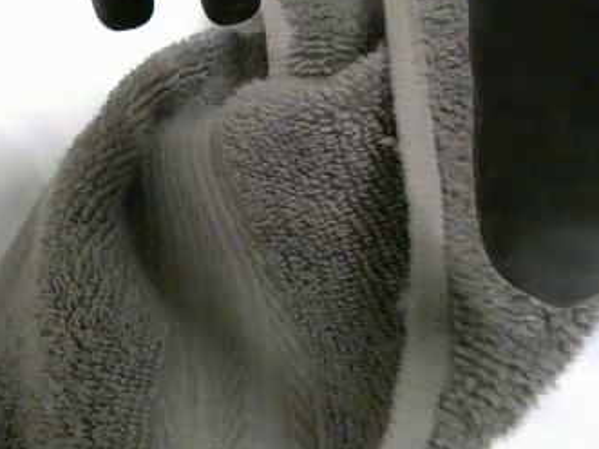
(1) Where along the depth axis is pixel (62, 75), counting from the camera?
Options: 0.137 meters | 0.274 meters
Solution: 0.274 meters
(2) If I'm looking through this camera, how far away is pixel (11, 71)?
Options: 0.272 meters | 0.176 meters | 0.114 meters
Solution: 0.272 meters
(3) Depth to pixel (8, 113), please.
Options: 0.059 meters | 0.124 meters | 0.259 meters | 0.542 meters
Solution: 0.259 meters
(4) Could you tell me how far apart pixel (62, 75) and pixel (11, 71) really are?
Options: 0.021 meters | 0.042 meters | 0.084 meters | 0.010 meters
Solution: 0.021 meters
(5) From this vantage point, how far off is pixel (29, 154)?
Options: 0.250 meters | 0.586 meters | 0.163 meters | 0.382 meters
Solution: 0.250 meters
